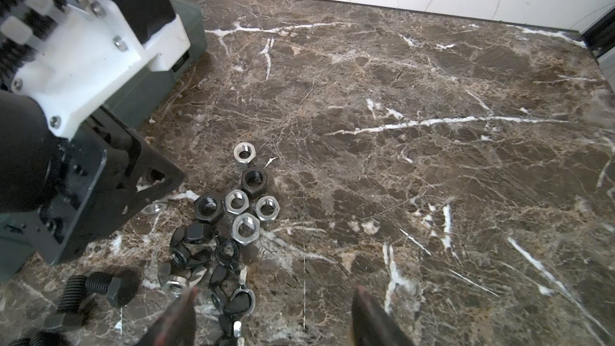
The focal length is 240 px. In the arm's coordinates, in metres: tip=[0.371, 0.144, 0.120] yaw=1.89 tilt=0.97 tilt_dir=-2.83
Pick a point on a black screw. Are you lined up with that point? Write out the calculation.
Black screw: pixel (117, 288)
Where the gripper would land if lowered straight down: (272, 307)
Offset right in the picture ~ -0.113 m
Offset up in the picture ~ 0.010 m
Picture right, in the arm's axes = (cos(yaw), sin(yaw)) = (cos(1.89), sin(1.89)) = (-0.314, 0.949)
Picture up, in the arm's axes = (-sin(yaw), cos(yaw)) = (-0.949, -0.314)
Move = offset right * picture right + offset up * picture up = -0.113 * (-0.314, 0.949) + 0.010 * (-0.949, -0.314) = (0.026, -0.110) m
Goal = tip + move = (0.371, 0.144) + (0.026, -0.110) = (0.397, 0.034) m
Distance to move = sqrt(0.026**2 + (-0.110)**2) = 0.113 m
Lined up (within 0.02 m)? 0.113 >= 0.02, so no
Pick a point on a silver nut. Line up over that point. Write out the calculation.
Silver nut: pixel (246, 224)
Where the gripper would land if lowered straight down: (272, 307)
Offset right in the picture ~ -0.024 m
Offset up in the picture ~ 0.061 m
Picture right, in the arm's axes = (cos(yaw), sin(yaw)) = (cos(1.89), sin(1.89)) = (-0.314, 0.949)
Picture up, in the arm's axes = (-sin(yaw), cos(yaw)) = (-0.949, -0.314)
Move = offset right * picture right + offset up * picture up = -0.024 * (-0.314, 0.949) + 0.061 * (-0.949, -0.314) = (-0.050, -0.042) m
Goal = tip + move = (0.371, 0.144) + (-0.050, -0.042) = (0.321, 0.102) m
Distance to move = sqrt((-0.050)**2 + (-0.042)**2) = 0.065 m
Lined up before the move (within 0.02 m)? 0.065 >= 0.02, so no
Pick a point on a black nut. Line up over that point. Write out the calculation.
Black nut: pixel (253, 179)
Where the gripper would land if lowered straight down: (272, 307)
Offset right in the picture ~ -0.019 m
Offset up in the picture ~ 0.100 m
Picture right, in the arm's axes = (cos(yaw), sin(yaw)) = (cos(1.89), sin(1.89)) = (-0.314, 0.949)
Picture up, in the arm's axes = (-sin(yaw), cos(yaw)) = (-0.949, -0.314)
Move = offset right * picture right + offset up * picture up = -0.019 * (-0.314, 0.949) + 0.100 * (-0.949, -0.314) = (-0.089, -0.049) m
Goal = tip + move = (0.371, 0.144) + (-0.089, -0.049) = (0.282, 0.095) m
Distance to move = sqrt((-0.089)**2 + (-0.049)**2) = 0.102 m
Lined up before the move (within 0.02 m)? 0.102 >= 0.02, so no
